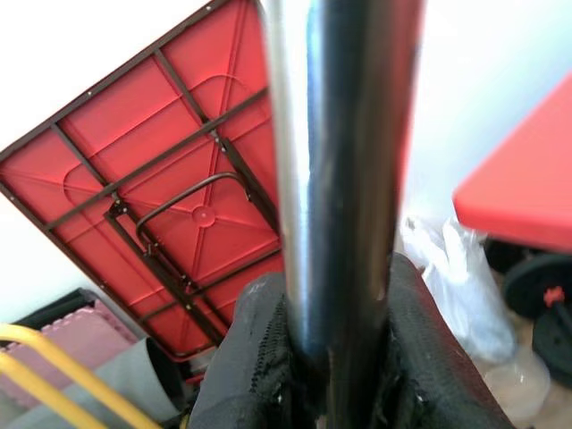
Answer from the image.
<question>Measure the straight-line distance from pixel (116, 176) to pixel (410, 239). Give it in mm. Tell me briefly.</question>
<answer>Roughly 890mm in a straight line.</answer>
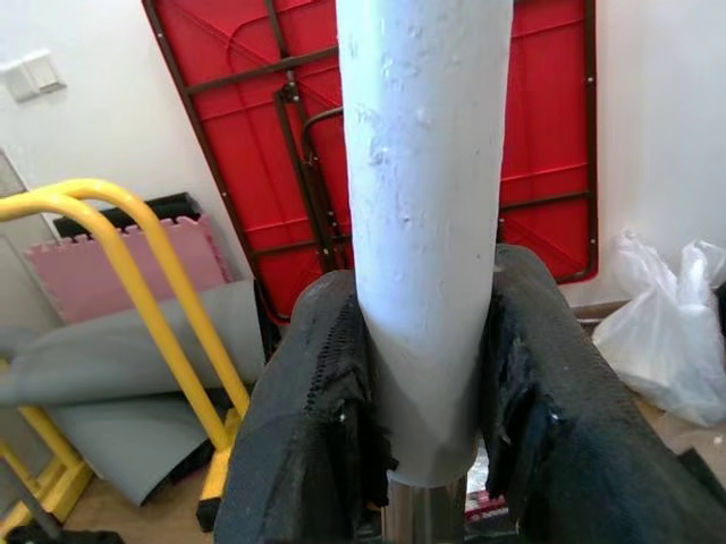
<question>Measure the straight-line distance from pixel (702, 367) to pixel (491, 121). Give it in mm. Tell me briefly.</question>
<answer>Roughly 1112mm in a straight line.</answer>
